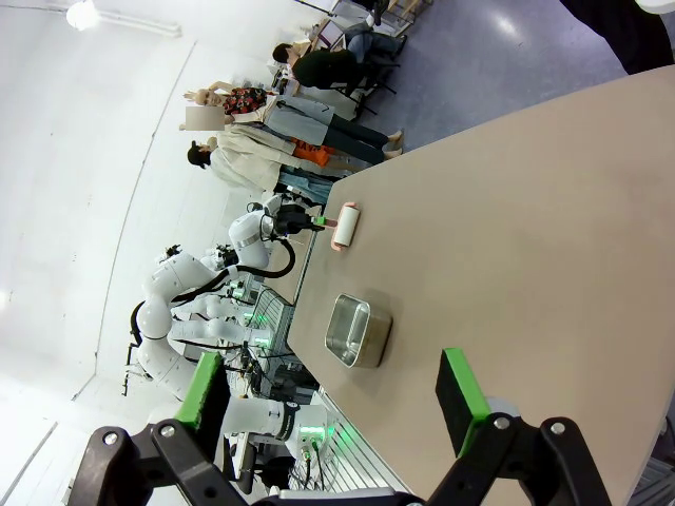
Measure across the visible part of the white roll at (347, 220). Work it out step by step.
Real size ≈ 10.8 cm
Edge pixels: (340, 245), (351, 207)
Size in the image = sqrt((351 - 340)^2 + (245 - 207)^2) = 40 px
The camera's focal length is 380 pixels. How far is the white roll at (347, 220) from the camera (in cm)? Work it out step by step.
Distance from the camera = focal length * real size / size in the image = 380 * 10.8 / 40 = 102.6 cm
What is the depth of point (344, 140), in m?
2.794
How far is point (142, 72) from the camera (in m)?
4.315
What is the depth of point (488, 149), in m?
0.571
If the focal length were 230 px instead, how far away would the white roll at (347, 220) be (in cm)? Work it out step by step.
Distance from the camera = focal length * real size / size in the image = 230 * 10.8 / 40 = 62.1 cm
